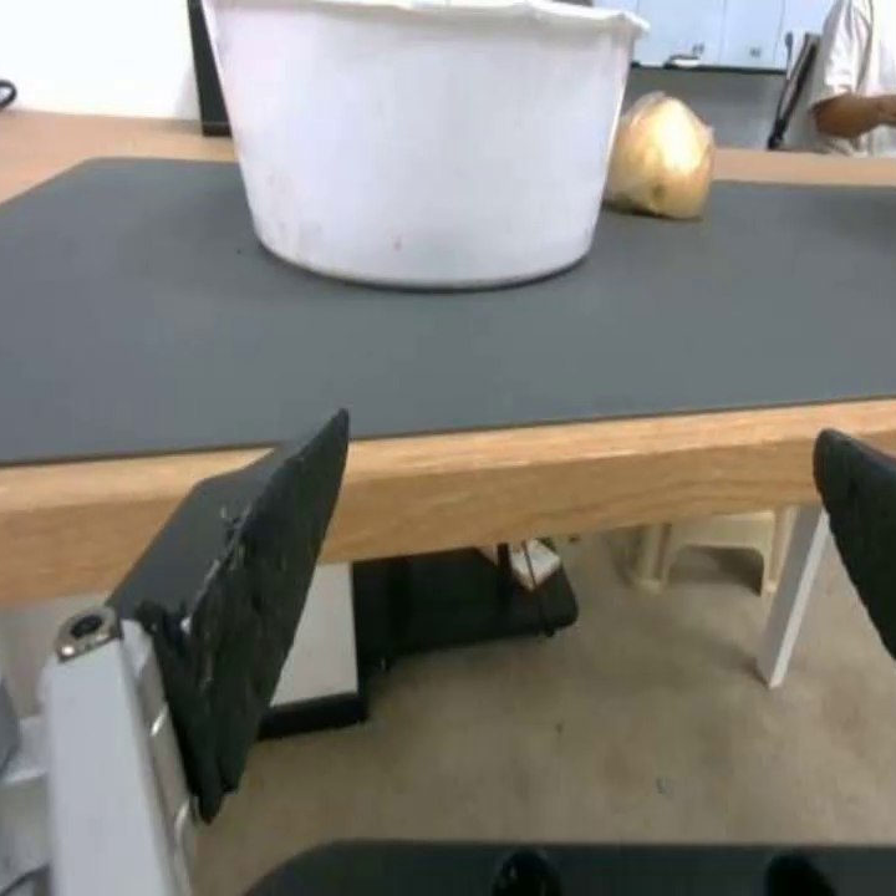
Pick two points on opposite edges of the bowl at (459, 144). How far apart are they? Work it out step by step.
True size: about 18.9 cm
Endpoints: (234, 144), (612, 144)
Size in pixels = 612 - 234 = 378 px
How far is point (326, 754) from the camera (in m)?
1.049
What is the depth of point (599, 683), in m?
1.206
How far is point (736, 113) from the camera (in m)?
3.163
